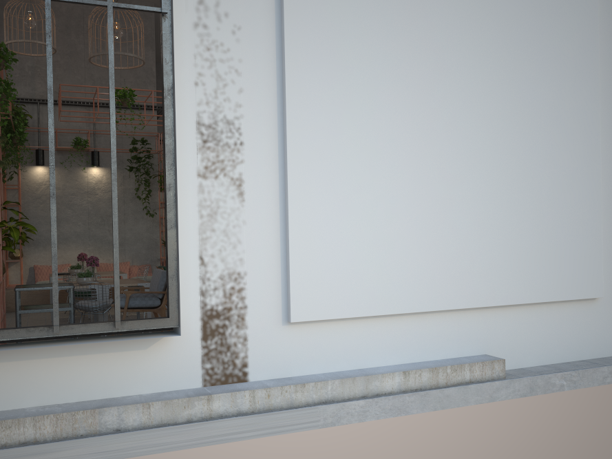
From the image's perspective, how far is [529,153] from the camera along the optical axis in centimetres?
673

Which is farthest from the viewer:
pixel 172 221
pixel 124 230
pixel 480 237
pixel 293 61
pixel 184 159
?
pixel 124 230

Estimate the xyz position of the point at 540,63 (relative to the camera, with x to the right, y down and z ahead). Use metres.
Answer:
(2.57, -1.82, 6.81)

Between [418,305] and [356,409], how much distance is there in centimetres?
126

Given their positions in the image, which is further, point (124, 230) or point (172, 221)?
point (124, 230)

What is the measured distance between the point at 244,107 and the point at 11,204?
936 centimetres

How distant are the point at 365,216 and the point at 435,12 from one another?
2.23 meters

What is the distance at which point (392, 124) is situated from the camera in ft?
19.8

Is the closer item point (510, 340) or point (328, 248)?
point (328, 248)

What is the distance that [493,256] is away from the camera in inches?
257

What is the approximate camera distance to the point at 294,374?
18.6 feet

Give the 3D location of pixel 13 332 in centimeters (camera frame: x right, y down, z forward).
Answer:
(-218, 77, 449)

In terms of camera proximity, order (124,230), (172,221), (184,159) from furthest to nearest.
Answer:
(124,230) → (184,159) → (172,221)

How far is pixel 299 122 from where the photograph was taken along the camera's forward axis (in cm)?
565

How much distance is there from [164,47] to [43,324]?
7614 millimetres

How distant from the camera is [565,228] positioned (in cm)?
693

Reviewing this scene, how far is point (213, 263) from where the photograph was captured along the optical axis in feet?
17.6

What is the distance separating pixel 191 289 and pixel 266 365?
3.30ft

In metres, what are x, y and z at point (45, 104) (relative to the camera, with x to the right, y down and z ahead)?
(-6.02, -2.89, 13.99)

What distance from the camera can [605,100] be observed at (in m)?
7.30

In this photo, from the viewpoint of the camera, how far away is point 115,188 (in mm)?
4734

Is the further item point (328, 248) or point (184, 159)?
point (328, 248)

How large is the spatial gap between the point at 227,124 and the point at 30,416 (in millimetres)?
2869
